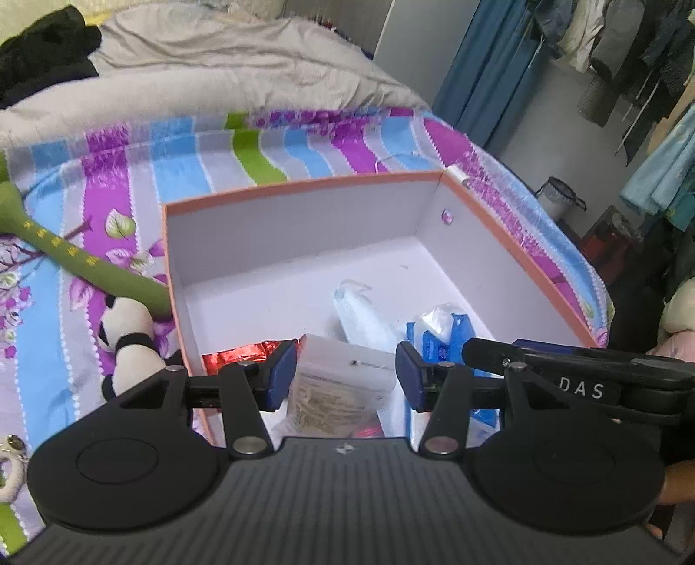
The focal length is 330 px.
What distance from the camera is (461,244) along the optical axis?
396 mm

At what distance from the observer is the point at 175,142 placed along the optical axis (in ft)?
1.43

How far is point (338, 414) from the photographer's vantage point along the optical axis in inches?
9.46

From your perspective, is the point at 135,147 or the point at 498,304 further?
the point at 135,147

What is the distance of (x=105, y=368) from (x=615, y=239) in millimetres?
1755

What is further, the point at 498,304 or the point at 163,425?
the point at 498,304

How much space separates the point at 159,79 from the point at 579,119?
7.044 feet

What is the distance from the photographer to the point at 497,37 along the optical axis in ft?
5.10

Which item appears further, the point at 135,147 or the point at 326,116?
the point at 326,116

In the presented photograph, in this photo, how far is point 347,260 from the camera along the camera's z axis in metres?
0.41

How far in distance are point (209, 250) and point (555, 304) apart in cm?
36.1

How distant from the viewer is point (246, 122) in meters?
0.51

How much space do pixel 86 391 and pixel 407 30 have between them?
6.702 ft

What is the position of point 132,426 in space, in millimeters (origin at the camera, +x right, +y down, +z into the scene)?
(-48, 34, 55)

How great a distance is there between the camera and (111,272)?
28.5 cm

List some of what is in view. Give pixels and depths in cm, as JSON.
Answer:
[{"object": "cream roll", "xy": [334, 391], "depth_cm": 23.8}, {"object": "panda toy", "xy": [125, 334], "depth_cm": 23.4}, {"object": "green plush stick", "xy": [77, 256], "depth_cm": 27.9}, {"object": "mask", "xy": [365, 317], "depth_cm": 30.5}, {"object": "orange-rimmed box", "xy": [304, 186], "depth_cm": 31.0}, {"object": "red foil packet", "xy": [243, 352], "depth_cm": 28.6}]

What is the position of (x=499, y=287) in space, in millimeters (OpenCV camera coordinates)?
(180, 17, 354)

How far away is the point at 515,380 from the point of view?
0.273ft
